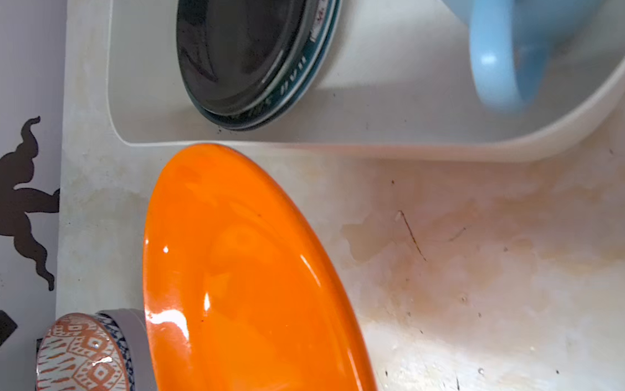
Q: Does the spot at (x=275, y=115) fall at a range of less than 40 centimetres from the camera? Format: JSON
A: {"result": true}
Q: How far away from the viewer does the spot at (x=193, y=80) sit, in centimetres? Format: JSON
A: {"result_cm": 35}
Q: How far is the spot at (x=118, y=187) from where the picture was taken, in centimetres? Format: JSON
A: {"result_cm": 51}
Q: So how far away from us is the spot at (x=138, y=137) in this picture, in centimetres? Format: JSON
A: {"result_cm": 33}
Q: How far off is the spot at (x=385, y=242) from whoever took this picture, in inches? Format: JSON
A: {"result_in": 10}
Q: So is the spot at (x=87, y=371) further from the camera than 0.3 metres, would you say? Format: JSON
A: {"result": true}
